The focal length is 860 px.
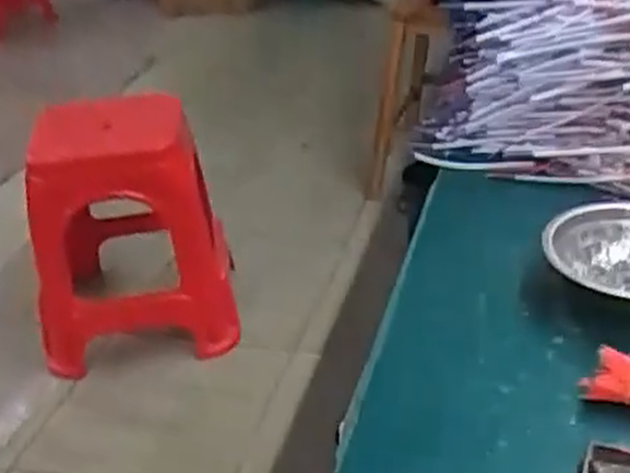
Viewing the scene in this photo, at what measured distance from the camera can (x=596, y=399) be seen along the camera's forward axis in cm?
52.7

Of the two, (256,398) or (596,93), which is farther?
(256,398)

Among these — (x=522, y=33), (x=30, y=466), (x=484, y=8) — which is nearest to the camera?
(x=522, y=33)

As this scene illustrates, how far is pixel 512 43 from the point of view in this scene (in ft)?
2.52

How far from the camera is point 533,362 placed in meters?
0.57

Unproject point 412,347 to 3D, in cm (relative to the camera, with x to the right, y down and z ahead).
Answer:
(6.7, 7.7, 59.1)

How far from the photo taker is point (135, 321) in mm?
1714

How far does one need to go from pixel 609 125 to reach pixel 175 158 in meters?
0.98

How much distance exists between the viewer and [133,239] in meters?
2.03

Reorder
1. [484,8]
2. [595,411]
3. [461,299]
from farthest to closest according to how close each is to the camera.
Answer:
[484,8]
[461,299]
[595,411]

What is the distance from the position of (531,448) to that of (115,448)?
122.6 centimetres

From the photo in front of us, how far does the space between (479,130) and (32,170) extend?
98.8 centimetres

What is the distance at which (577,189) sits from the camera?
0.77 metres

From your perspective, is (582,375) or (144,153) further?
(144,153)

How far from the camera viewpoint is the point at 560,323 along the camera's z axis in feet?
1.96

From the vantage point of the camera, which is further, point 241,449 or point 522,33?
point 241,449

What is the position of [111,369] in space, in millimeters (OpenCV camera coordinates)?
(-399, 261, 1699)

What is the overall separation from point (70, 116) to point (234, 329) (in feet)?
1.71

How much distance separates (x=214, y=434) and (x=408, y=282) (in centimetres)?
104.8

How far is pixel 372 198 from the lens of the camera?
2154mm

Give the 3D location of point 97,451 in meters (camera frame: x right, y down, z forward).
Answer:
(-0.398, 0.394, 1.590)

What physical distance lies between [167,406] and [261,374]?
7.45 inches

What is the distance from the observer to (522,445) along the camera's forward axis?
1.682 ft
